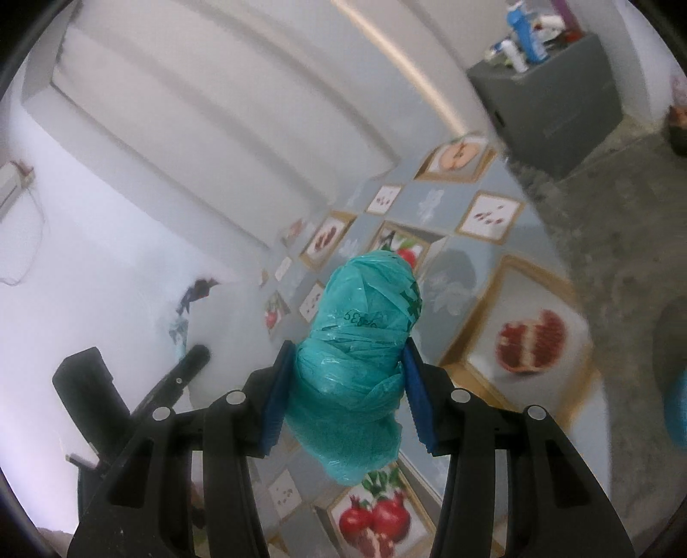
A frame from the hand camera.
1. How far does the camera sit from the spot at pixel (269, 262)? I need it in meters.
0.642 meters.
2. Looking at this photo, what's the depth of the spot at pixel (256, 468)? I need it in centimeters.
29.0 centimeters, roughly.
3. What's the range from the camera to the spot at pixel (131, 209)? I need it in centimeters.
It's roughly 94.6 centimeters from the lens.
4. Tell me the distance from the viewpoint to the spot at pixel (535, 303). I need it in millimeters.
160 millimeters from the camera.
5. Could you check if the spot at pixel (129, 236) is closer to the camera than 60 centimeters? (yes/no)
no
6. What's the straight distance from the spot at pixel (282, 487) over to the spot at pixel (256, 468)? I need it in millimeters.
Somewhere around 71 millimeters.
